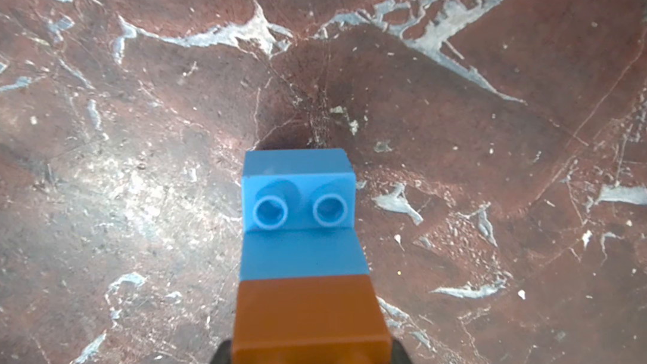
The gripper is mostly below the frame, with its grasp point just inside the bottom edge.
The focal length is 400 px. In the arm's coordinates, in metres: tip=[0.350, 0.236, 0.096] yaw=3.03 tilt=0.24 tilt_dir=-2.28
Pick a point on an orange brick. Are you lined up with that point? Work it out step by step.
Orange brick: at (305, 308)
Going straight down, the gripper lands at: (309, 359)
Error right in the image ~ -0.001 m
Error up in the image ~ 0.018 m
Image right, in the arm's axes = (cos(yaw), sin(yaw)) = (cos(3.03), sin(3.03)) = (-0.994, 0.111)
Image up, in the arm's axes = (-sin(yaw), cos(yaw)) = (-0.111, -0.994)
Move = error right * image right + error up * image up = -0.001 * (-0.994, 0.111) + 0.018 * (-0.111, -0.994) = (-0.001, -0.018) m
Goal = tip + move = (0.350, 0.236) + (-0.001, -0.018) = (0.349, 0.218) m
Distance to move = sqrt((-0.001)**2 + (-0.018)**2) = 0.018 m
Lined up (within 0.02 m)? 0.018 < 0.02, so yes
